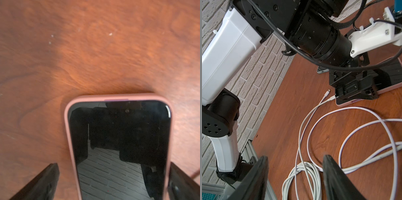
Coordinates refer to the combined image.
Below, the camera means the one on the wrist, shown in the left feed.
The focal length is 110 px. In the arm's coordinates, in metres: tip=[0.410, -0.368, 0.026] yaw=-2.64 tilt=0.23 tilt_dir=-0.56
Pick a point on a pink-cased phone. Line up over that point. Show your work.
Pink-cased phone: pixel (118, 147)
Where the gripper would land: (112, 165)
Error right in the image ~ 0.005 m
Error up in the image ~ 0.018 m
Image right, in the arm's axes = (cos(yaw), sin(yaw)) = (cos(-2.64), sin(-2.64)) = (-0.877, -0.481)
Image up, in the arm's axes = (-sin(yaw), cos(yaw)) = (0.481, -0.877)
Move = error right * image right + error up * image up = 0.005 * (-0.877, -0.481) + 0.018 * (0.481, -0.877) = (0.004, -0.018) m
New position = tip + move = (0.410, -0.368) + (0.004, -0.018) = (0.414, -0.386) m
Distance to move = sqrt(0.004**2 + (-0.018)**2) = 0.018 m
Lined up already (within 0.02 m)? 0.018 < 0.02, so yes
